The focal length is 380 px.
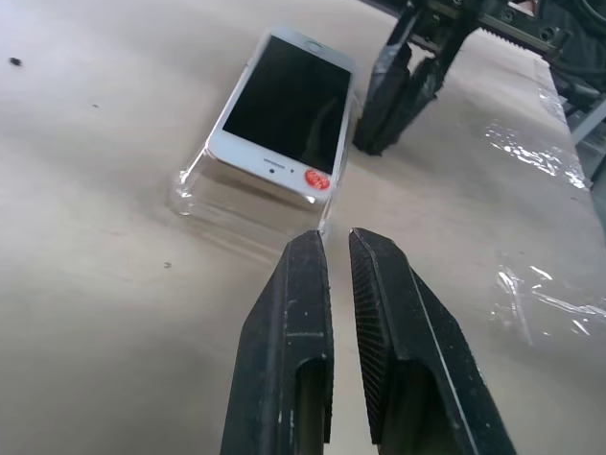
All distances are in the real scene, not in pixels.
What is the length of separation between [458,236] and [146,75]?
0.165m

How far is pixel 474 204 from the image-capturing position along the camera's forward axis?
0.638 feet

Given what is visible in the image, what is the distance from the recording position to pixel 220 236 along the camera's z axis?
0.442ft

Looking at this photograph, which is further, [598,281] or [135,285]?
[598,281]

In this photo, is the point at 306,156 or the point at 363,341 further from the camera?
the point at 306,156

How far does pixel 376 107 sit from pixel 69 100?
0.137 metres

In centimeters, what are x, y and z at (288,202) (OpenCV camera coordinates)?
(-0.6, -1.0, 15.4)

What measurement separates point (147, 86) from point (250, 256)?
0.330ft

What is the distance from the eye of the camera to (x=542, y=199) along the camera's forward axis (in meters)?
0.219

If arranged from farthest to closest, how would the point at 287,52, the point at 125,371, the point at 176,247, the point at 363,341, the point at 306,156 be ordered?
1. the point at 287,52
2. the point at 306,156
3. the point at 176,247
4. the point at 125,371
5. the point at 363,341

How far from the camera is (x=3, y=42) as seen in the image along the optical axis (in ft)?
0.527

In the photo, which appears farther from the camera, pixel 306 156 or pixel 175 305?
pixel 306 156

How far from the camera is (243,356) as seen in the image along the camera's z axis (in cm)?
6.2

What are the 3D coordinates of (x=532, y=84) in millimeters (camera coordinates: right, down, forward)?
(212, -132, 345)

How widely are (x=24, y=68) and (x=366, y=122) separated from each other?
0.154m

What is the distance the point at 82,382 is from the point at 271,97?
0.456 feet

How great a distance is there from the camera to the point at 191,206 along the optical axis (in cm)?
13.8

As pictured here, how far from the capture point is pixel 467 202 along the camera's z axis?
7.66 inches

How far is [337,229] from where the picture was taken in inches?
6.12

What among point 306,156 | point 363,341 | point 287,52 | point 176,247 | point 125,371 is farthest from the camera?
point 287,52

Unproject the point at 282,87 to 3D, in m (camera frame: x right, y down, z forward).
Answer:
(-0.010, -0.069, 0.187)

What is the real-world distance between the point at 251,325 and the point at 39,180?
103 mm

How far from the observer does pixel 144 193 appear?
13.6 cm
